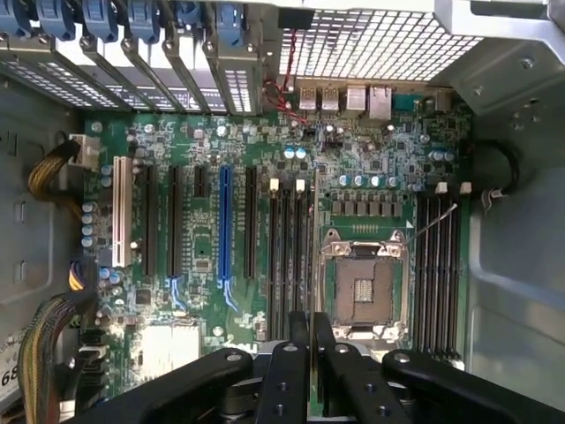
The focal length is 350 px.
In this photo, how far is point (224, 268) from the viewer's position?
0.280 meters

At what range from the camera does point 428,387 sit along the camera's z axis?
90 millimetres

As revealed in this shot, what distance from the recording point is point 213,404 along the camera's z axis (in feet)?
0.304

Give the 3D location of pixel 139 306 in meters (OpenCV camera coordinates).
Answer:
(-0.117, 0.074, 0.284)

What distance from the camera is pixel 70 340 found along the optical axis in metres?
0.274

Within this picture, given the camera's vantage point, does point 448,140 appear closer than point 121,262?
No

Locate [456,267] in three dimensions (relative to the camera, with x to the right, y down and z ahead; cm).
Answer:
(14.9, 4.3, 29.4)

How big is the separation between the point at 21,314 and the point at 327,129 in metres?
0.251

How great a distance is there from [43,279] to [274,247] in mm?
170

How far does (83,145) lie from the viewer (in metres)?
0.255

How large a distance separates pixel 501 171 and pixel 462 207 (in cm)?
4.6

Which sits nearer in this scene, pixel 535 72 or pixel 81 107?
pixel 535 72

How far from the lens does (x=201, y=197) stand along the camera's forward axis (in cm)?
27.9

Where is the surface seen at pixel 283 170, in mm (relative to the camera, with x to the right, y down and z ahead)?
(2, -38, 288)

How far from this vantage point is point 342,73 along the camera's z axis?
0.244 meters

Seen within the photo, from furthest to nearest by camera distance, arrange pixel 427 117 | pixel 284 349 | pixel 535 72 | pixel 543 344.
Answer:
1. pixel 427 117
2. pixel 543 344
3. pixel 535 72
4. pixel 284 349

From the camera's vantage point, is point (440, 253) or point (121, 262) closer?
point (121, 262)

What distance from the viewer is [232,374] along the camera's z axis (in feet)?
0.307

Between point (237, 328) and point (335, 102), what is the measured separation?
0.200 m

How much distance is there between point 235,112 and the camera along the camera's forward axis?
0.275 m

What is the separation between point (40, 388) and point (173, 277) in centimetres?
10.7

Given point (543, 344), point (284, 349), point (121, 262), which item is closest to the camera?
point (284, 349)

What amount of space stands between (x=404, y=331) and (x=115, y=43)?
11.46 inches
